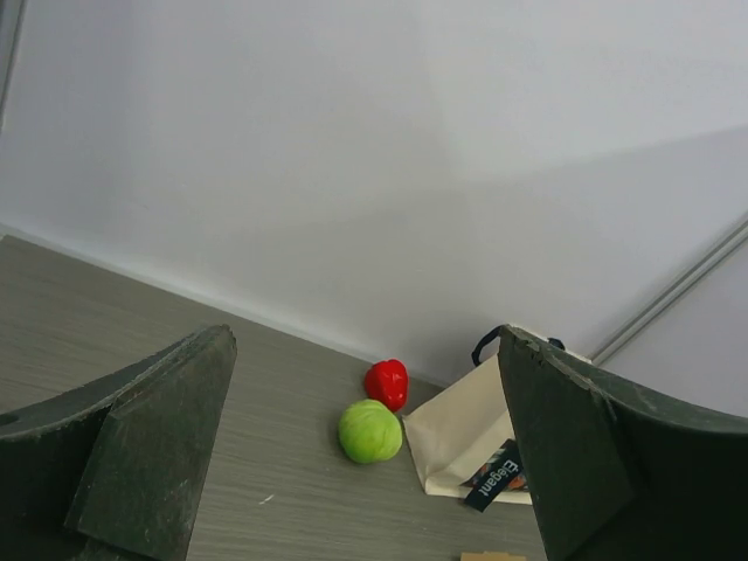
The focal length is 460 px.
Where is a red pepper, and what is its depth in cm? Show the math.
Pixel: (386, 382)
Endpoints: (369, 370), (405, 392)
Size in the image = sqrt((405 - 369)**2 + (392 - 370)**2) = 42 px
Real size ~ 7.5 cm
Distance from the camera = focal length * real size / size in the image = 460 * 7.5 / 42 = 82.1 cm
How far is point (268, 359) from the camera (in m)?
0.769
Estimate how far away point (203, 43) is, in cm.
59.2
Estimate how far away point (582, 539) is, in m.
0.093
